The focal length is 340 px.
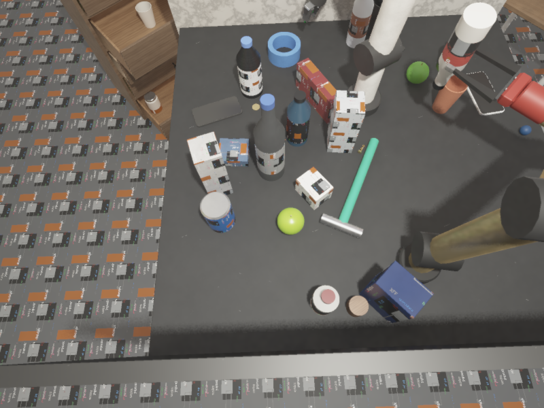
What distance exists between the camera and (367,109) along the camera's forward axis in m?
1.016

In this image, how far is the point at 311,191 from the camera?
0.886 meters

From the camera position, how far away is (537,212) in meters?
0.391

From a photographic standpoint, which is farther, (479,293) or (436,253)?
(479,293)

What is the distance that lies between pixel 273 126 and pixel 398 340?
575 millimetres

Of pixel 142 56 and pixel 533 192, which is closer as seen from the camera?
pixel 533 192

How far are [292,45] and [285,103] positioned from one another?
0.224 meters

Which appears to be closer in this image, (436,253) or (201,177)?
(436,253)

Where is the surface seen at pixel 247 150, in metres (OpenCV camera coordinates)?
(-0.069, -0.152, 0.976)

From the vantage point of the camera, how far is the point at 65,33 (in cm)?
221.3

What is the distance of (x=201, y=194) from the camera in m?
0.961

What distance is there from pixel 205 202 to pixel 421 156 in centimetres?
62.7

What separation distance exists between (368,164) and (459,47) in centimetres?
34.8

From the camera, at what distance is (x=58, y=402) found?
140.0 cm

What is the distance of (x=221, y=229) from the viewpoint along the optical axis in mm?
885

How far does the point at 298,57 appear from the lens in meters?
1.131

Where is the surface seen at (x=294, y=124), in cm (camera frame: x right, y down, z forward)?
(5.9, -21.2, 91.8)

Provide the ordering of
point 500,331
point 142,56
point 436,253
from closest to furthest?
1. point 436,253
2. point 500,331
3. point 142,56

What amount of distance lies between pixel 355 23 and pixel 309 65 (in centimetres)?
22.9

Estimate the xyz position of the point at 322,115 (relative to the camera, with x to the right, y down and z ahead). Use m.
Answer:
(0.154, -0.267, 1.039)

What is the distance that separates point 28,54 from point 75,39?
297 mm

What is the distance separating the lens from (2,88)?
6.720ft

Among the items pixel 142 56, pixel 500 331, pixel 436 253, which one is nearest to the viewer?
pixel 436 253
